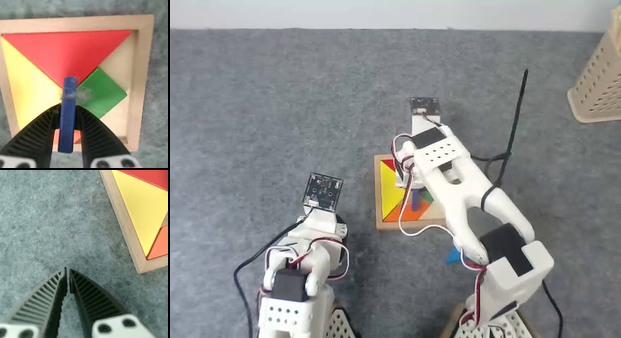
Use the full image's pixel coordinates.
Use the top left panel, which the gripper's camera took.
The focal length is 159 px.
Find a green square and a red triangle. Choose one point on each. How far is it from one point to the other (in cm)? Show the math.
Green square: at (101, 92), depth ≈ 13.4 cm
Red triangle: at (69, 48), depth ≈ 12.4 cm
Difference in the image plane ≈ 4.4 cm
Depth difference = 13.4 - 12.4 = 1.0 cm
Straight-line distance = √(difference in the image plane² + depth difference²) = √(4.4² + 1.0²) = 4.5 cm
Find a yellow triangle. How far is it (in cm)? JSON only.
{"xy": [27, 88], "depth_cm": 14.1}
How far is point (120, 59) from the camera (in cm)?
12.9
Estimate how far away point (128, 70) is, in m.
0.131
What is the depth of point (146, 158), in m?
0.164
